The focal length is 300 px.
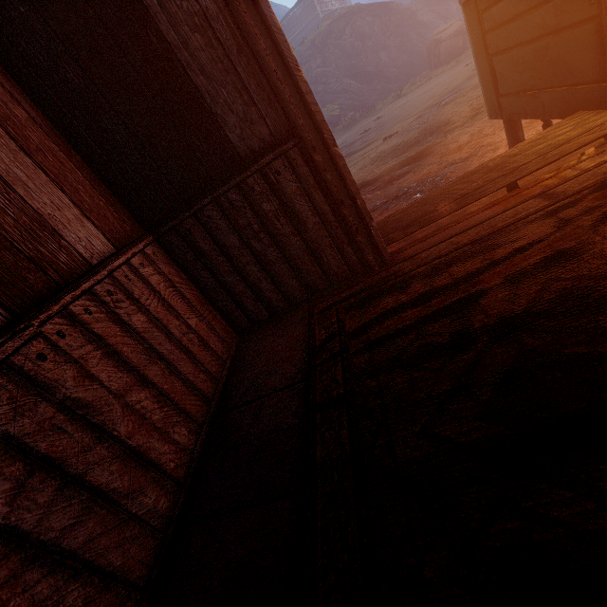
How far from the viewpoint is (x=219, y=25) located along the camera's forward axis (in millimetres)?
1282

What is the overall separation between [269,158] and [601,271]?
1385 mm

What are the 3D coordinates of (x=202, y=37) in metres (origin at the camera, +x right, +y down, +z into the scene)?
(-0.43, -1.14, 1.30)

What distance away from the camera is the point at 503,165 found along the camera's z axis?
6.11 ft

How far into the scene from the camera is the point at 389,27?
90.3 feet

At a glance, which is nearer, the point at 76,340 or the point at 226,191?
the point at 76,340

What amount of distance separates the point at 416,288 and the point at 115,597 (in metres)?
1.51

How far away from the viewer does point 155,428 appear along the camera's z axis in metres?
1.22

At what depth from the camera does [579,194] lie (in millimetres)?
1312

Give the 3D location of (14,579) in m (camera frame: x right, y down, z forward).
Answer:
(-0.69, 0.65, 0.72)

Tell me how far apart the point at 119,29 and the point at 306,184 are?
3.32ft

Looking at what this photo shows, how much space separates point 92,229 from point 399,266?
154 cm

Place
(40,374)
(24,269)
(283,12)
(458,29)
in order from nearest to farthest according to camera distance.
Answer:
1. (40,374)
2. (24,269)
3. (458,29)
4. (283,12)

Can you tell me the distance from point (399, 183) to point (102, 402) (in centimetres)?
622

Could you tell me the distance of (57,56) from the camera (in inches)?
53.3

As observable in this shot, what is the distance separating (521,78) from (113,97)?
2.70 m

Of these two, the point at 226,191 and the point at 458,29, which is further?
the point at 458,29

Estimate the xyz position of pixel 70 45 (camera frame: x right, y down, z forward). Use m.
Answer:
(-1.02, -1.13, 1.33)

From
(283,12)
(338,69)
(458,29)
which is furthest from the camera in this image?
(283,12)

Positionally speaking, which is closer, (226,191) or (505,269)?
(505,269)

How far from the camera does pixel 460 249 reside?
1468mm

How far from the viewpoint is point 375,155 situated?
9.14 m

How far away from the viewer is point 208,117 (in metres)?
1.46
